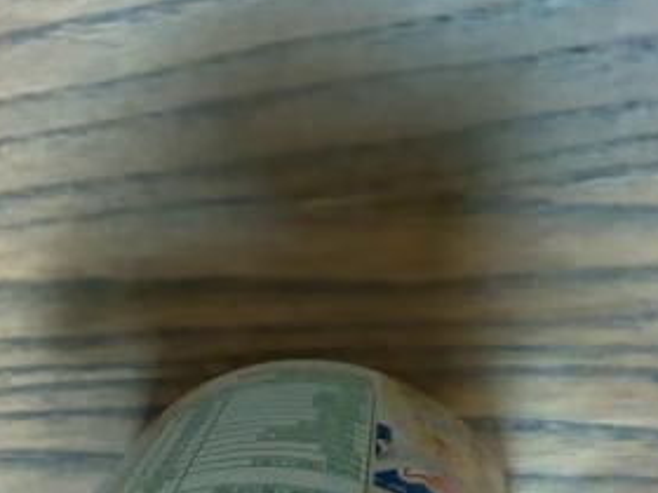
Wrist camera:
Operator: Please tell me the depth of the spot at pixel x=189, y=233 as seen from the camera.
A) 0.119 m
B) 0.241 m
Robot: A) 0.119 m
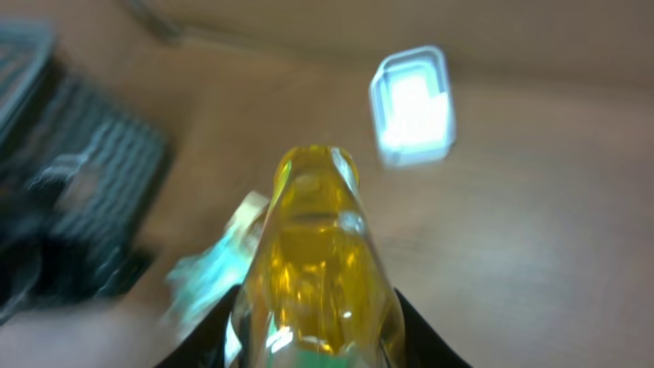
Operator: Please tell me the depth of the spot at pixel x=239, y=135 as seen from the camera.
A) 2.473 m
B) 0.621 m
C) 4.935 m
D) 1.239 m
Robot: B) 0.621 m
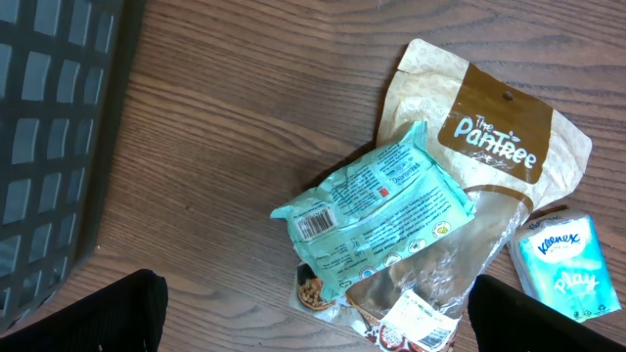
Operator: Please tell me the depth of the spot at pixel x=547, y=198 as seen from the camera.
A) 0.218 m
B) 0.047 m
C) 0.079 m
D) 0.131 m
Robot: A) 0.218 m
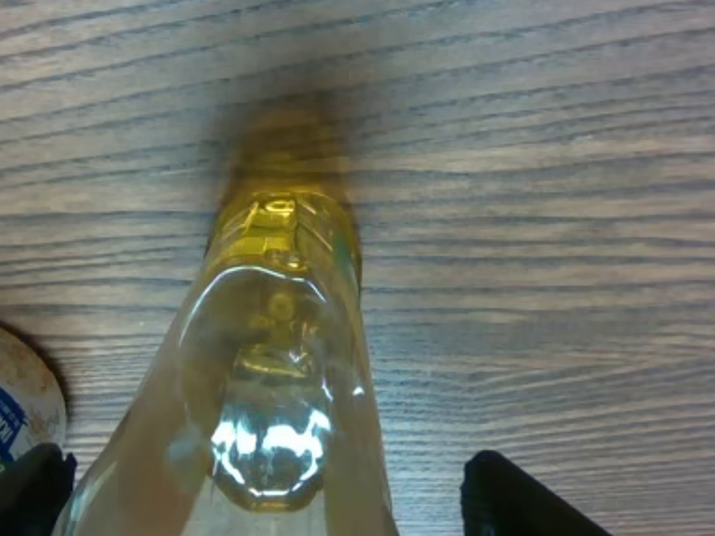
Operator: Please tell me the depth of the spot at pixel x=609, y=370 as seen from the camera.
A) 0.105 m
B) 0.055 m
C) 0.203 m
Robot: C) 0.203 m
